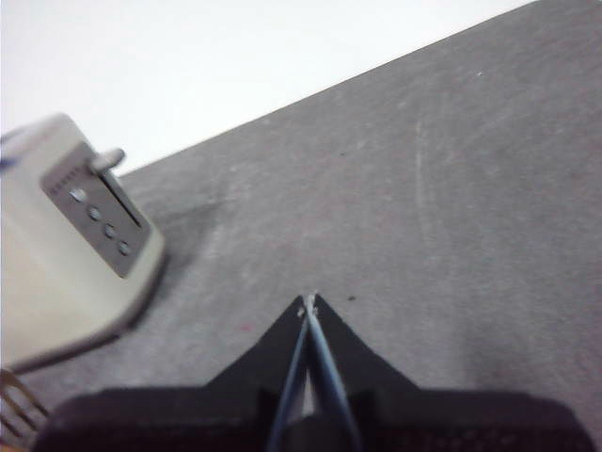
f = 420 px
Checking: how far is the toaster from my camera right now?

0.34m

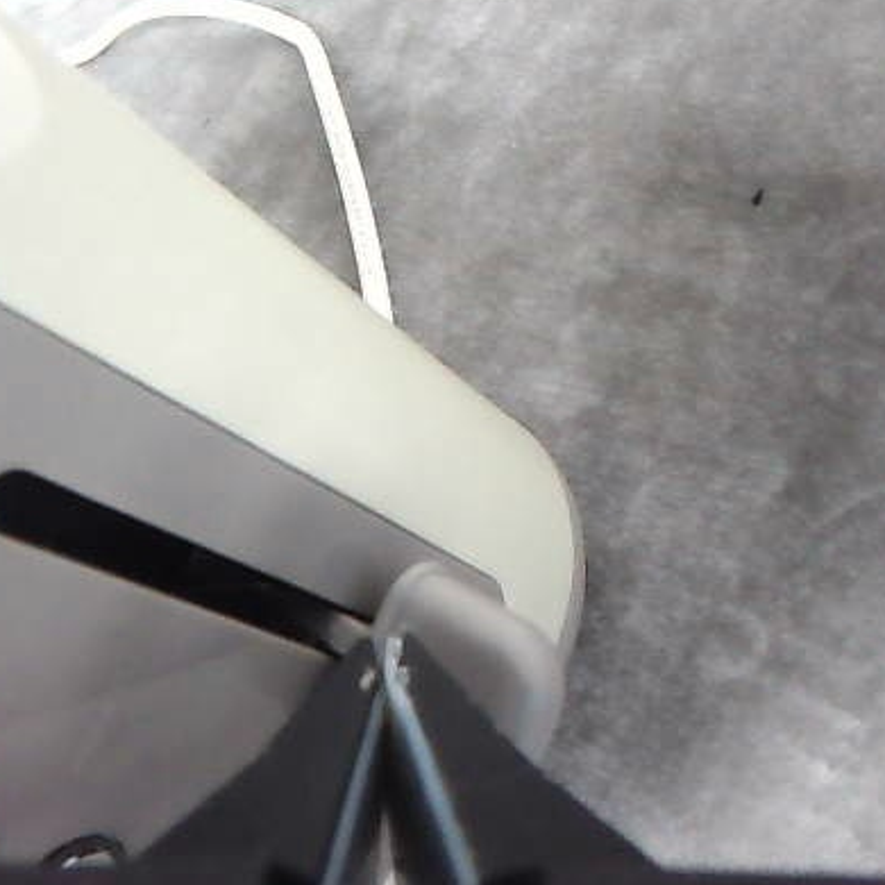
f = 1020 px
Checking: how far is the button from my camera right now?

0.14m

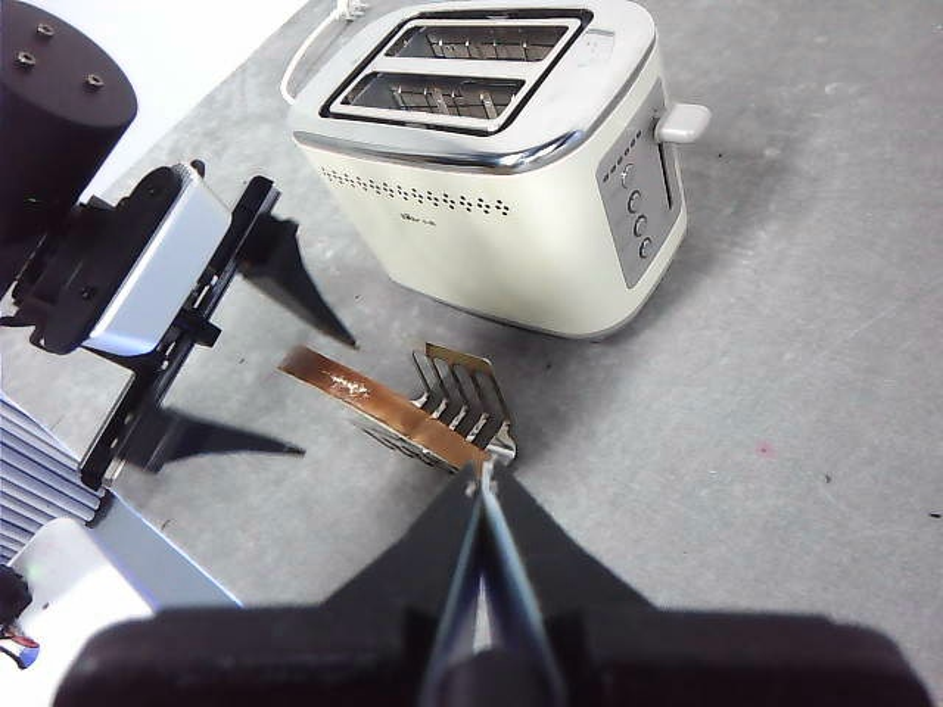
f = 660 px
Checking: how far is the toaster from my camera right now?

0.36m

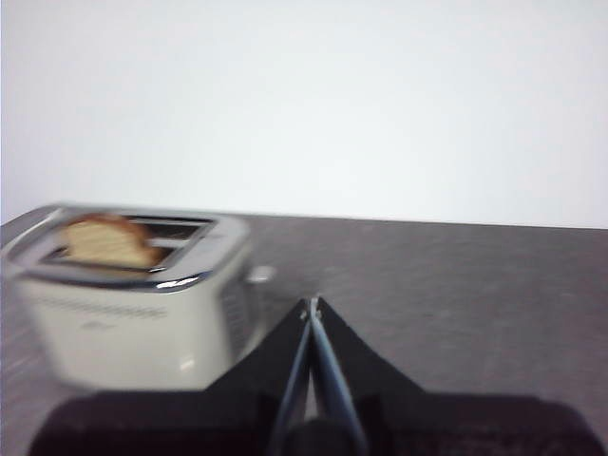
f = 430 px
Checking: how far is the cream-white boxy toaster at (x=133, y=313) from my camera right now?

0.43m

